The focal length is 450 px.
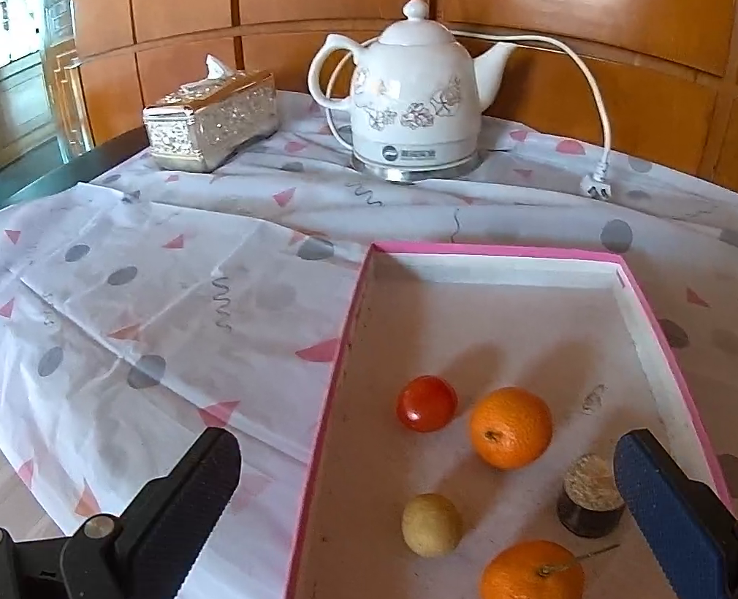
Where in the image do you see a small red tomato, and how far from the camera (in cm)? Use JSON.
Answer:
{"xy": [427, 403], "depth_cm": 21.4}

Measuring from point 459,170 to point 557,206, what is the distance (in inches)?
5.61

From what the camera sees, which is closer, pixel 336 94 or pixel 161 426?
pixel 161 426

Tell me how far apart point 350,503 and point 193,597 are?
0.10 m

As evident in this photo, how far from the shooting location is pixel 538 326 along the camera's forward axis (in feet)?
0.92

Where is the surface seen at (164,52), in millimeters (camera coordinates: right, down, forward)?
(-461, -526, 797)

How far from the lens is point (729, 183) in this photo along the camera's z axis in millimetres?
411

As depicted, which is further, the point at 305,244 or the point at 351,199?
the point at 351,199

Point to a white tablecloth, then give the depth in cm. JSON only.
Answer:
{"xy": [152, 293], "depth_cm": 34.5}

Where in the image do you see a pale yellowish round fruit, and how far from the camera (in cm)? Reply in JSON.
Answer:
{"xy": [431, 524], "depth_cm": 16.4}

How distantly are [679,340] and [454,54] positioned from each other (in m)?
0.35

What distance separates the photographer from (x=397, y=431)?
227 mm

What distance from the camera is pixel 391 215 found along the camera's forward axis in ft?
1.30

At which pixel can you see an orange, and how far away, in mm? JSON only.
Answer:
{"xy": [510, 427], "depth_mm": 185}

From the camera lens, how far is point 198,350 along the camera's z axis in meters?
0.29

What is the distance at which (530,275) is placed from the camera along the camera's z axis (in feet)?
1.02

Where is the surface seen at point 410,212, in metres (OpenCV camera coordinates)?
(0.036, -0.078, 0.394)

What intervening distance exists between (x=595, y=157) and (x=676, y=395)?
369mm

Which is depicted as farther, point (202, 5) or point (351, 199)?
point (202, 5)

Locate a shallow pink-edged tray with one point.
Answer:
(663, 334)

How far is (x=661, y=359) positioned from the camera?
0.723ft

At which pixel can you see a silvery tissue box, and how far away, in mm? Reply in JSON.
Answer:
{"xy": [210, 128], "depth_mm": 525}

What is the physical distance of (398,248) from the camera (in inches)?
12.57
